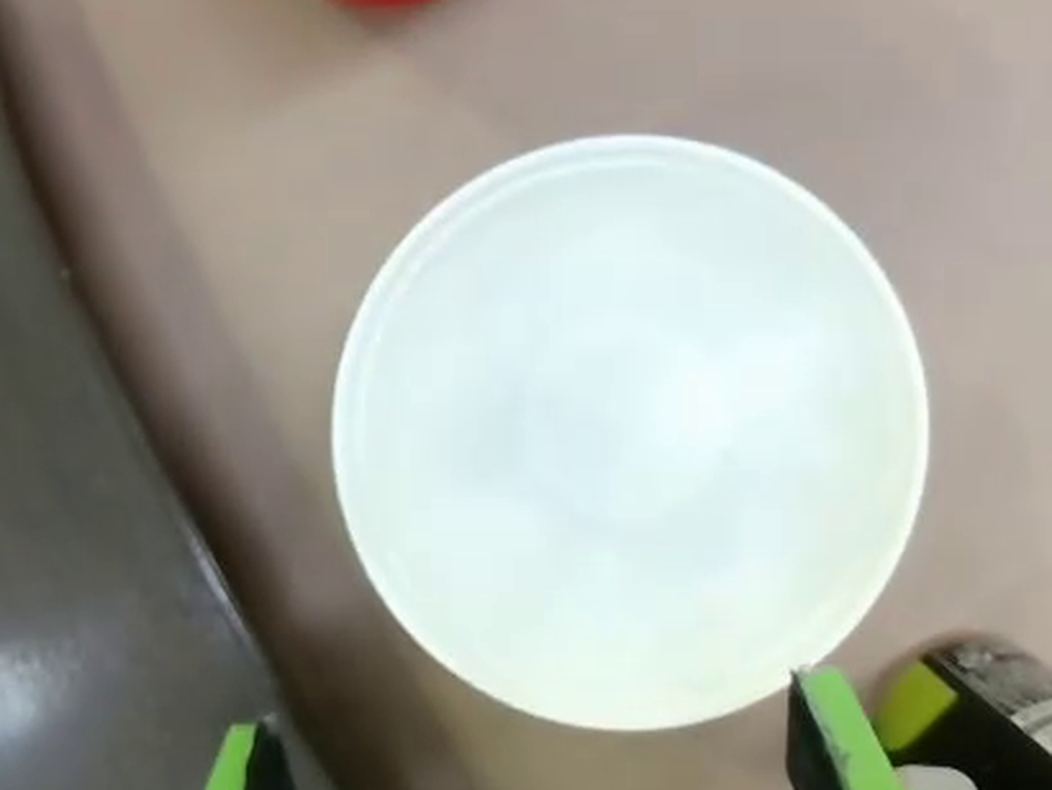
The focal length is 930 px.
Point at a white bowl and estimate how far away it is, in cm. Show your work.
Pixel: (678, 283)
Edges: (334, 433), (927, 433)
Apparent span = 927 − 334 = 593 px
True span ≈ 11.1 cm
Distance = focal length × true span ÷ apparent span = 930 × 11.1 ÷ 593 = 17.4 cm
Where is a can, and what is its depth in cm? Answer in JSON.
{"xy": [973, 706], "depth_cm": 17.0}
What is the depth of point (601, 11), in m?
0.21
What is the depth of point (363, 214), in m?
0.22
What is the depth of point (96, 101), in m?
0.23
